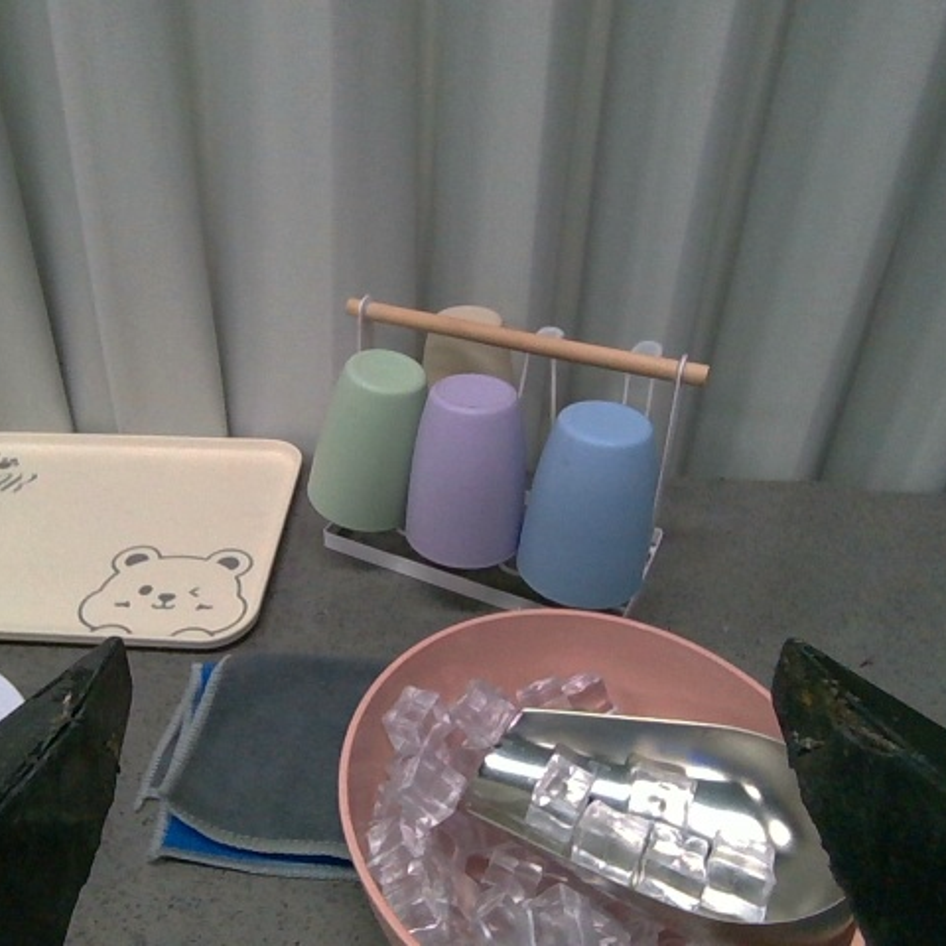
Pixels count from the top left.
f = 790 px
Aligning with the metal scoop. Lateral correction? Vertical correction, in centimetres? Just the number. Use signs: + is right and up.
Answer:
(13.8, -18.3)
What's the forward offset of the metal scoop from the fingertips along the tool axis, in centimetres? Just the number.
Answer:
13.0
